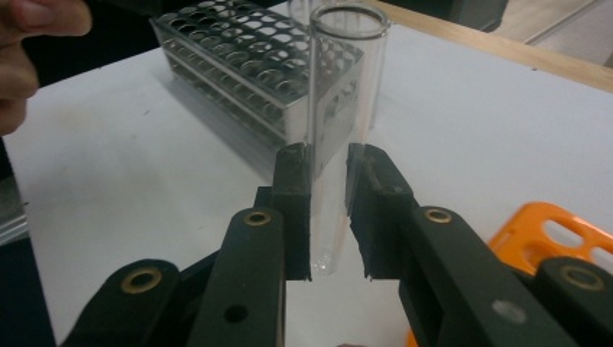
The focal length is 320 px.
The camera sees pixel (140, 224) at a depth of 24.3cm.
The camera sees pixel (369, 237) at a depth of 8.2cm.
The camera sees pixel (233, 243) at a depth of 6.4cm.
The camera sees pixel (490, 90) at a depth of 33.5cm.
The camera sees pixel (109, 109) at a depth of 35.6cm.
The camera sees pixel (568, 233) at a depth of 19.3cm.
